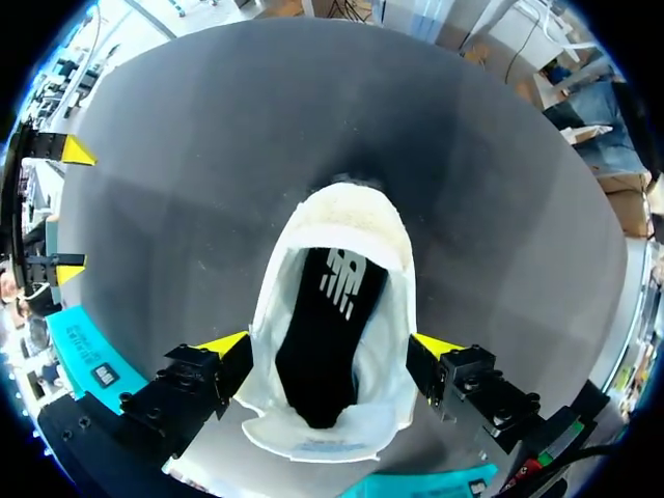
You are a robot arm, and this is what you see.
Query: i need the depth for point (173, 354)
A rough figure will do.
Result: Maybe 0.06 m.
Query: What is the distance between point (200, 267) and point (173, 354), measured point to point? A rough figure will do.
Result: Somewhere around 0.17 m.
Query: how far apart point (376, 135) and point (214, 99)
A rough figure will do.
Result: About 0.20 m, straight-line.
